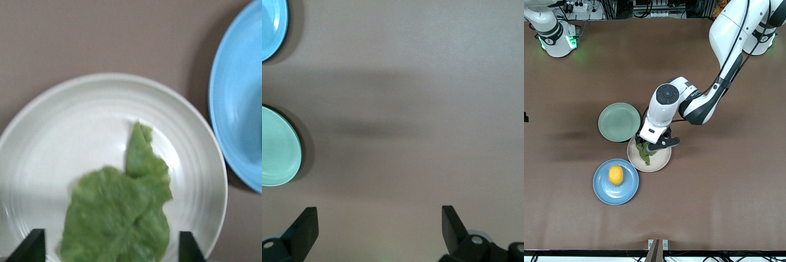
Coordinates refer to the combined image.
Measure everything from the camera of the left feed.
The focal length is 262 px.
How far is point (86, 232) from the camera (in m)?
0.218
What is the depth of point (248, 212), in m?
0.261
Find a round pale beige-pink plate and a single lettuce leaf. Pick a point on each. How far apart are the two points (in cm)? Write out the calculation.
Round pale beige-pink plate: pixel (46, 145), depth: about 20.7 cm
Single lettuce leaf: pixel (116, 233), depth: about 22.1 cm
Offset across the image: about 9.3 cm
Depth offset = 22.1 - 20.7 = 1.4 cm
Distance = sqrt(offset across the image^2 + depth offset^2) = sqrt(9.3^2 + 1.4^2) = 9.4 cm
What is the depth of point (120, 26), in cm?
22.2
